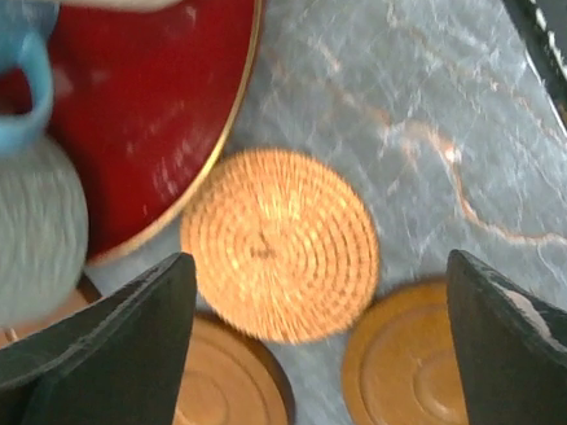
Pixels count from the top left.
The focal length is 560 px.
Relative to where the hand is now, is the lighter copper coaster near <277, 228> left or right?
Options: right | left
left
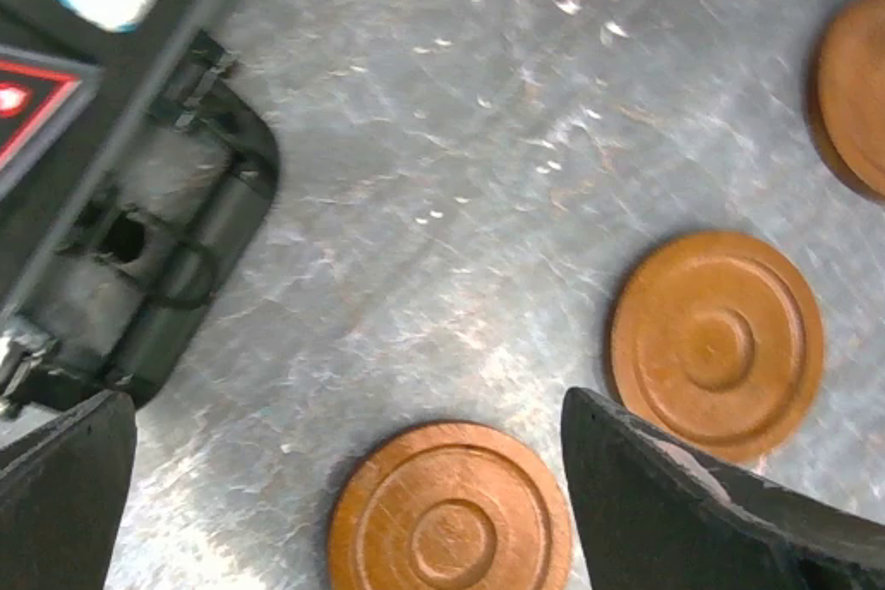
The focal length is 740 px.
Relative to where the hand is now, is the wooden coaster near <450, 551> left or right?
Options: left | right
right
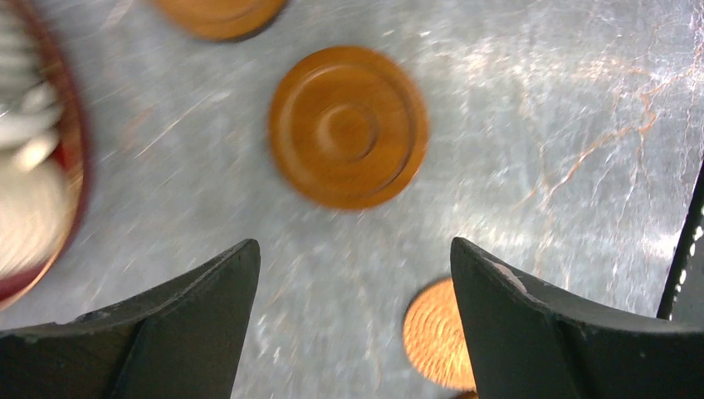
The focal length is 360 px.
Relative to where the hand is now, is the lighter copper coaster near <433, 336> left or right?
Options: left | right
right
